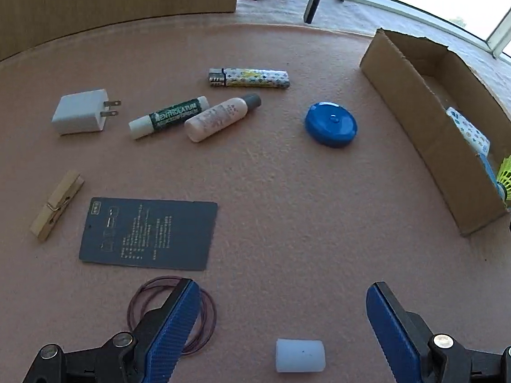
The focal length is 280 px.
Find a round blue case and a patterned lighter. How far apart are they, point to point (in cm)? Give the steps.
Round blue case: pixel (331, 125), depth ≈ 24.3 cm
Patterned lighter: pixel (248, 78), depth ≈ 25.3 cm
Gap across the image ≈ 9.4 cm
Depth gap = 25.3 - 24.3 = 1.0 cm
Total distance = √(gap across the image² + depth gap²) = √(9.4² + 1.0²) = 9.5 cm
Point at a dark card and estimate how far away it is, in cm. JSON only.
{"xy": [149, 233], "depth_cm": 17.5}
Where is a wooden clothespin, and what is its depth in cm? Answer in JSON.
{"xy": [57, 204], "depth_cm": 15.2}
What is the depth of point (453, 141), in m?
0.228
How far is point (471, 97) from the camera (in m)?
0.327
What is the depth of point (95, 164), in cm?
18.6
